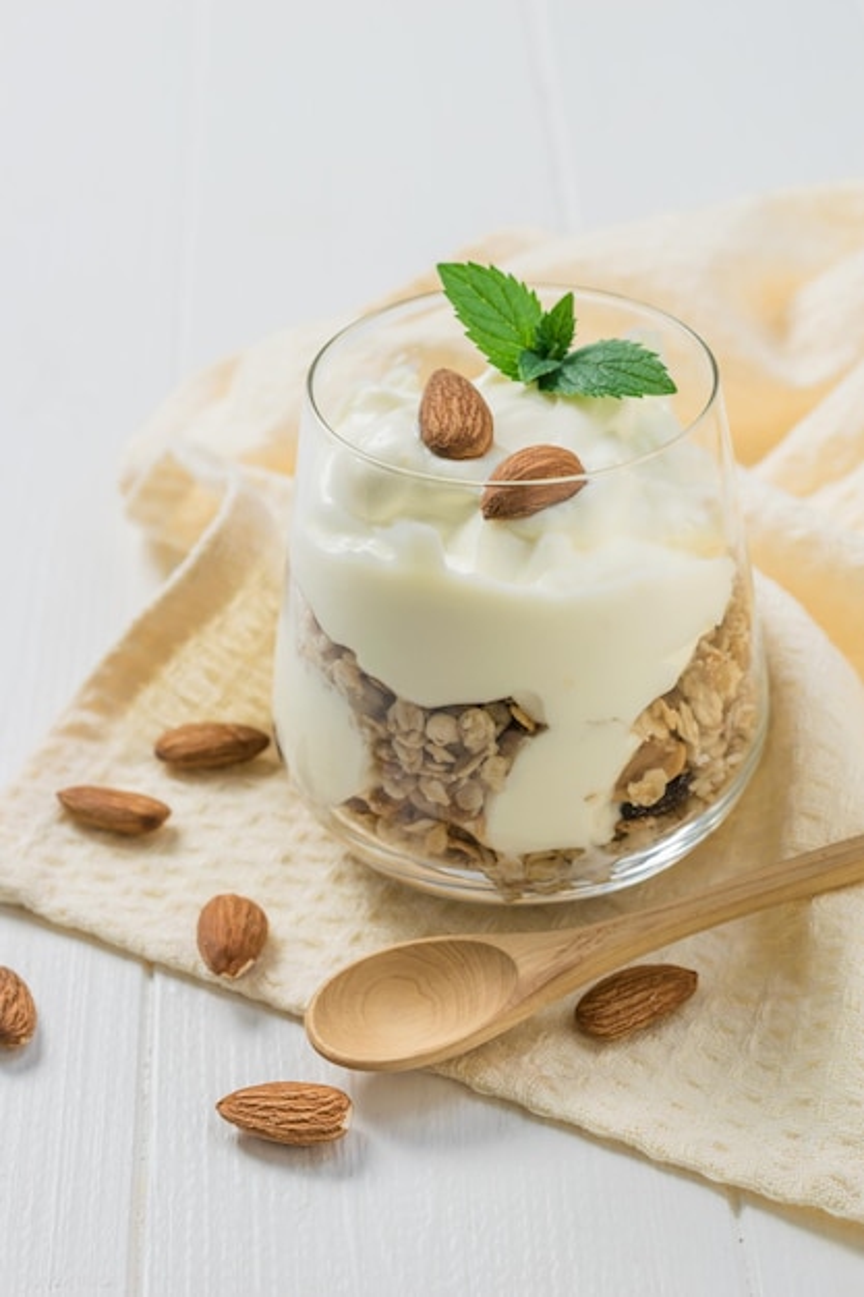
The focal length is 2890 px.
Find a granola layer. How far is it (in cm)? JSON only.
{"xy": [490, 740], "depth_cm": 48.6}
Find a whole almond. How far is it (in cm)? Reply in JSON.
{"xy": [289, 1111], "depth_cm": 47.9}
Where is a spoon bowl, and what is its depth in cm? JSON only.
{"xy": [413, 1001], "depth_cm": 49.4}
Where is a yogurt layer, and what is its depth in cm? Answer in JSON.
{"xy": [504, 595], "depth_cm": 47.7}
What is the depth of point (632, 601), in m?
0.480
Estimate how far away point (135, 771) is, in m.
0.566
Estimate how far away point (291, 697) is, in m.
0.522
